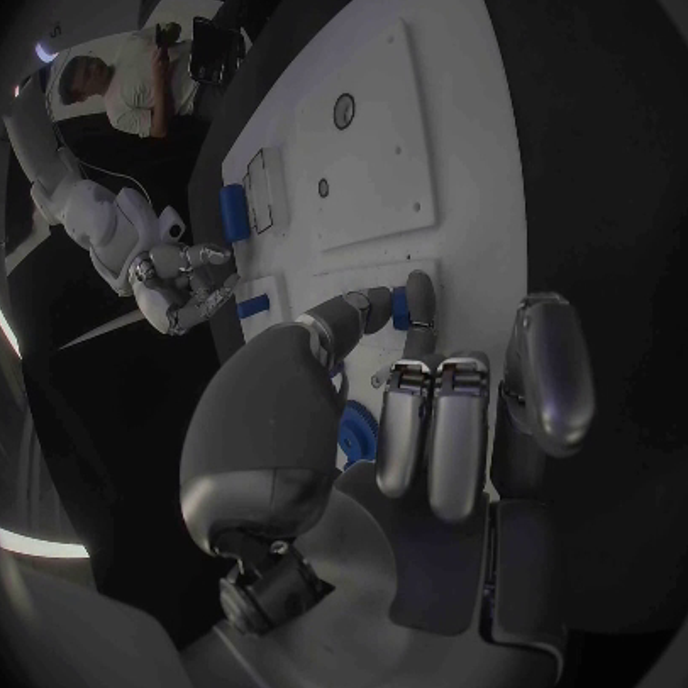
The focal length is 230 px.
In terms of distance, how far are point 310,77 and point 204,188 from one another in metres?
0.418

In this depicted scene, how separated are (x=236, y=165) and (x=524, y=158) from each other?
367 mm

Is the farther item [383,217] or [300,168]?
[300,168]

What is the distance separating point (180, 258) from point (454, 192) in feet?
0.981

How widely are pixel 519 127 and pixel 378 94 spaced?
9.3cm

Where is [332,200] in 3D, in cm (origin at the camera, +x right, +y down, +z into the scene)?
(-1.0, -9.4, 17.6)

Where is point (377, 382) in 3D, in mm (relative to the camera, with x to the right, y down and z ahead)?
(27, 25, 188)

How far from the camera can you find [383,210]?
14.7 centimetres

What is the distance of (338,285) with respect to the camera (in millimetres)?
198

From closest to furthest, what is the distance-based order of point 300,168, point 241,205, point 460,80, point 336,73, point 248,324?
point 460,80 < point 336,73 < point 300,168 < point 241,205 < point 248,324

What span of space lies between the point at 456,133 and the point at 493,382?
5.06 inches

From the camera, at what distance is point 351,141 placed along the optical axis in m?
0.147

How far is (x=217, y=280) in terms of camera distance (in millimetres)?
472

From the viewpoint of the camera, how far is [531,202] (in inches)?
3.64

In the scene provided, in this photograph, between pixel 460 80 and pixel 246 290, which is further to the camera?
pixel 246 290

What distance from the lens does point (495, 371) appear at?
5.08 inches

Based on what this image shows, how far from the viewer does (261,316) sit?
0.318 meters

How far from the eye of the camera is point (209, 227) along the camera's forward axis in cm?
46.6

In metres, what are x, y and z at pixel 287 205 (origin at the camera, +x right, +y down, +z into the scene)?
(-0.063, -0.117, 0.229)

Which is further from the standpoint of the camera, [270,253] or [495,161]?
[270,253]

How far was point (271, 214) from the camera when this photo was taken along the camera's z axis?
0.730 feet

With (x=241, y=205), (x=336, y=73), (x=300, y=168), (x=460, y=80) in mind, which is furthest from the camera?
(x=241, y=205)

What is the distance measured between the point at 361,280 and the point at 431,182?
0.080 m
